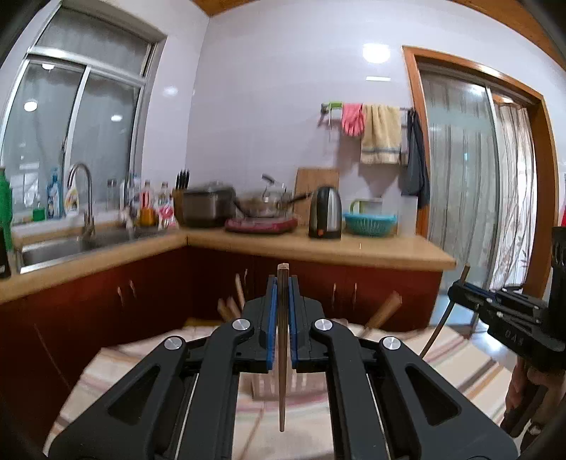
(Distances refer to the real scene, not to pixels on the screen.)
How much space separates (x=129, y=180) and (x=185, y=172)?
0.370 m

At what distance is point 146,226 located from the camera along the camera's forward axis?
1.103 metres

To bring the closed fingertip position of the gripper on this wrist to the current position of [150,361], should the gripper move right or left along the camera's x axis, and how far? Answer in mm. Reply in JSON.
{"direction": "left", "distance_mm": 43}

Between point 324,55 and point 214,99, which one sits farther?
point 214,99

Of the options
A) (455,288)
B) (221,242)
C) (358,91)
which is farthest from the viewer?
(358,91)

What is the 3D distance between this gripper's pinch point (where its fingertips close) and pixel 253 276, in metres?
0.763

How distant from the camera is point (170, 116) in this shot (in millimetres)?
1356

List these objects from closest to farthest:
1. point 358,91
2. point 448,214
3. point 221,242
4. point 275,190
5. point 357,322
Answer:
point 357,322 → point 221,242 → point 275,190 → point 358,91 → point 448,214

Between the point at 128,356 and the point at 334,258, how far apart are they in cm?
70.4

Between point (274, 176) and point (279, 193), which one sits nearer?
point (279, 193)

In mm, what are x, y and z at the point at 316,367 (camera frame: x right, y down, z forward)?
(12, 48, 64)

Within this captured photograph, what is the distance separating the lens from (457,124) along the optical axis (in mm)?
1106

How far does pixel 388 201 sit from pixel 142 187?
1497 millimetres

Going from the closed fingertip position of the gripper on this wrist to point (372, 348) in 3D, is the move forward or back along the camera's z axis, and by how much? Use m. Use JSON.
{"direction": "back", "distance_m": 0.063}

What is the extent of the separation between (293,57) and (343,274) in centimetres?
148.3

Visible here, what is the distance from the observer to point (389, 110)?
1010mm

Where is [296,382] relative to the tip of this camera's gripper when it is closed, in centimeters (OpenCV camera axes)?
(2.3, 23.7, 18.5)

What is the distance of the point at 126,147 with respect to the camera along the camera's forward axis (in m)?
1.182

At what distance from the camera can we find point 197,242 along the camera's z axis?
3.055 feet

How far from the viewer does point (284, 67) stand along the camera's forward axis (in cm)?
124.8

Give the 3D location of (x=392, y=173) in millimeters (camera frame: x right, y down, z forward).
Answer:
(638, -323, 1139)

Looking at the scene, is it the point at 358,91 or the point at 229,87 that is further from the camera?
the point at 229,87

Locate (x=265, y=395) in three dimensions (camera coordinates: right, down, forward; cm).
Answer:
(-3.4, 30.9, 31.5)

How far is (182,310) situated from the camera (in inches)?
36.31

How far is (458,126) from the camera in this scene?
3.634 feet

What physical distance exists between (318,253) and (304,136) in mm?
851

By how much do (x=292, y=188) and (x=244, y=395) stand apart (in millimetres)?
1179
